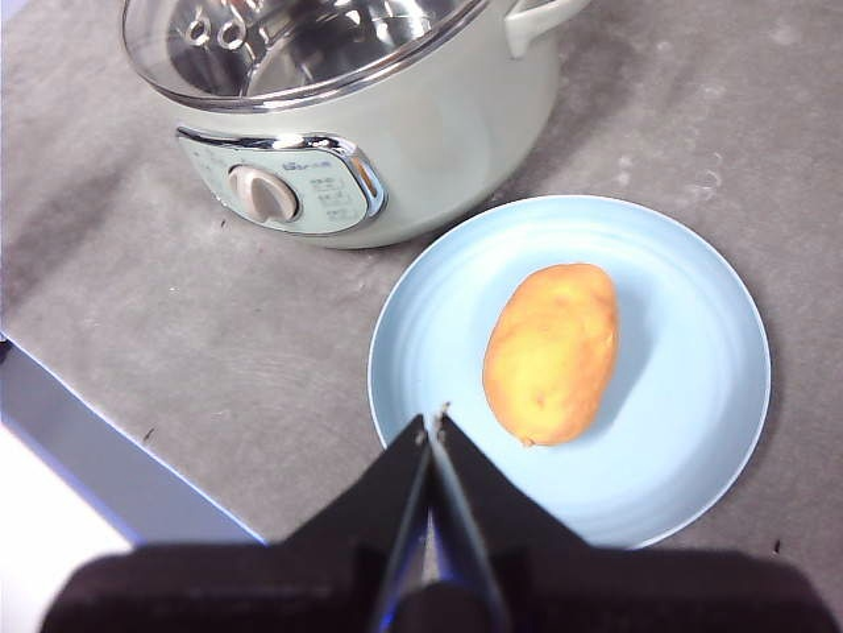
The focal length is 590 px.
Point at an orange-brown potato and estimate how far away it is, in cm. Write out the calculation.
Pixel: (552, 351)
Edges: (539, 445), (561, 264)
Size in the image = √((561 - 539)² + (445 - 264)²) = 182 px
True size ≈ 8.8 cm
Depth = focal length · true size / size in the image = 590 · 8.8 / 182 = 28.5 cm
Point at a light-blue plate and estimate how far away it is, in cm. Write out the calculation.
Pixel: (698, 435)
Edges: (404, 274), (758, 440)
Size in the image = √((758 - 404)² + (440 - 274)²) = 391 px
True size ≈ 20.0 cm
Depth = focal length · true size / size in the image = 590 · 20.0 / 391 = 30.2 cm
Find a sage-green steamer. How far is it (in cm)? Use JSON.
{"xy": [435, 147], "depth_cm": 31.4}
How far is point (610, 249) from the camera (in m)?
0.35
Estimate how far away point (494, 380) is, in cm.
28.0
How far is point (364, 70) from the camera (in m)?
0.27
